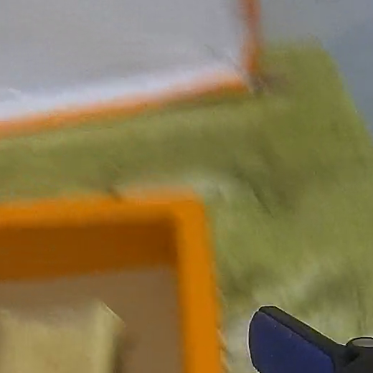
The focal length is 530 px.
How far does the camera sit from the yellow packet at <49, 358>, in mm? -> It's roughly 247 mm from the lens.
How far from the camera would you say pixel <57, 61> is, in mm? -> 479 mm from the camera.
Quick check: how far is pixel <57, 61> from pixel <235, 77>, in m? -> Somewhere around 0.167 m.
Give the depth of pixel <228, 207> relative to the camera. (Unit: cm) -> Looks like 39.2 cm.
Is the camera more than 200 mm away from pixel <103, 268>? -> yes
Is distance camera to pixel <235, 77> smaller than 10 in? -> no
